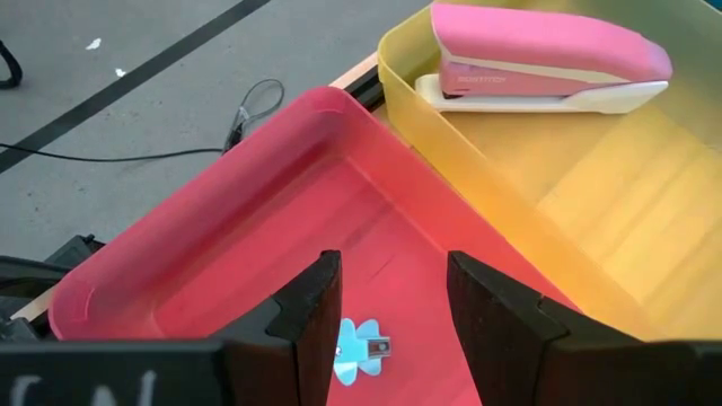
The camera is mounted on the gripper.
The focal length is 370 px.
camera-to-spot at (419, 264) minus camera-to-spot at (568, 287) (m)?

0.032

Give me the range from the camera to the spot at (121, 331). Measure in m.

0.209

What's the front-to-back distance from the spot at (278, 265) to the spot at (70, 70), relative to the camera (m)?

1.051

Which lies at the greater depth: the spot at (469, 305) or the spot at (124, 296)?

spot at (124, 296)

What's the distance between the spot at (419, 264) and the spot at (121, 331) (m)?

0.183

